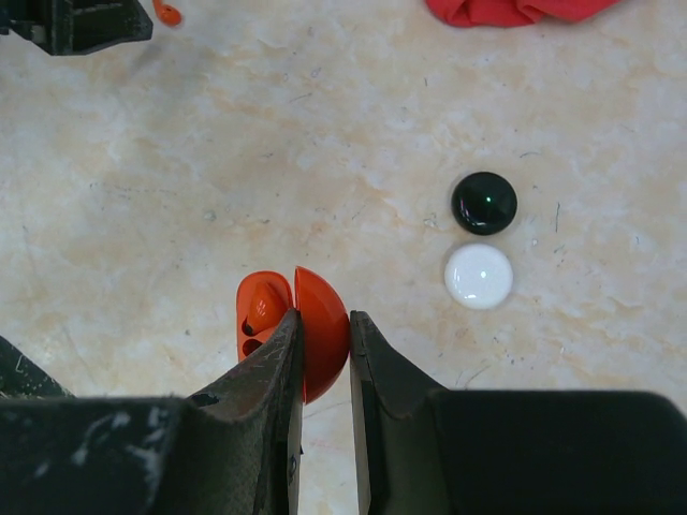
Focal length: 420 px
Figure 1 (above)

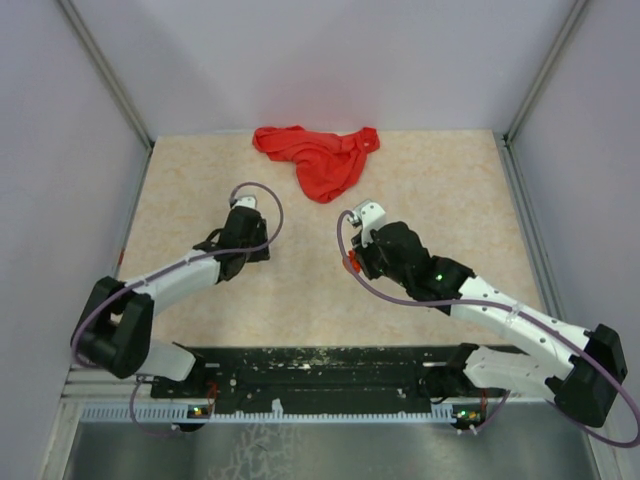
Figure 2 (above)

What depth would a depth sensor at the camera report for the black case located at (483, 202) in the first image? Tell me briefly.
I'd say 12.2 in.
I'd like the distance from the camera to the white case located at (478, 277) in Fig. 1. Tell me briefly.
12.0 in, roughly.
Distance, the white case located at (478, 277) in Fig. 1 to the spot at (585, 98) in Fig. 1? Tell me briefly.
~7.3 in
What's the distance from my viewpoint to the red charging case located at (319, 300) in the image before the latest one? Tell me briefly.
Around 5.4 in.
